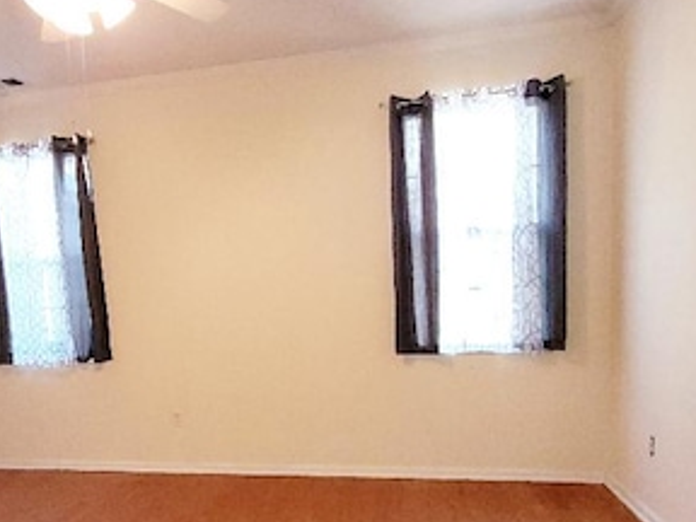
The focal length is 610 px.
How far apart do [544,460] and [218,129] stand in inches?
115

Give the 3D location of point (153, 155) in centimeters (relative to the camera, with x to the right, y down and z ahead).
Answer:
(-134, -68, 405)

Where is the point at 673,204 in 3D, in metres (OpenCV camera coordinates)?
(1.38, -0.21, 2.98)

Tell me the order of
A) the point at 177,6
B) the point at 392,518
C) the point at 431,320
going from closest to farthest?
the point at 177,6 → the point at 392,518 → the point at 431,320

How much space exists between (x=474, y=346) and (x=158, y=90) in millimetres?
2632

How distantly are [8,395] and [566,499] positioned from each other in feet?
12.5

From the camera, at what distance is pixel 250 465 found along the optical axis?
12.8 feet

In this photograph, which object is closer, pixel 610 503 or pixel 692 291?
pixel 692 291

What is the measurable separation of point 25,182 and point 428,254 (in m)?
2.78

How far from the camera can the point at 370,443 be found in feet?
12.6

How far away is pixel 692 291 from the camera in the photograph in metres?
2.75

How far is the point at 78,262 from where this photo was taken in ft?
13.0

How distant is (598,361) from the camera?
3794 millimetres

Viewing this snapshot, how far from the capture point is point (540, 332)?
147 inches

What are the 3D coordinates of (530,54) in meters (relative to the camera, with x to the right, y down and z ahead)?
(0.99, -1.13, 3.90)

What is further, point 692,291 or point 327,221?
point 327,221

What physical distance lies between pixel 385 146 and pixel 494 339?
1.36 meters

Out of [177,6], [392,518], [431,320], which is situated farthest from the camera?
[431,320]

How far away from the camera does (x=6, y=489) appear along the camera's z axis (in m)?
3.56

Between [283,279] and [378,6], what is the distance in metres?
1.62

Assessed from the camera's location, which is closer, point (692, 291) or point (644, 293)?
point (692, 291)

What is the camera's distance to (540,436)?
3.78 meters

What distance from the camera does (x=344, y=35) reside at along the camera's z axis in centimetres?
375
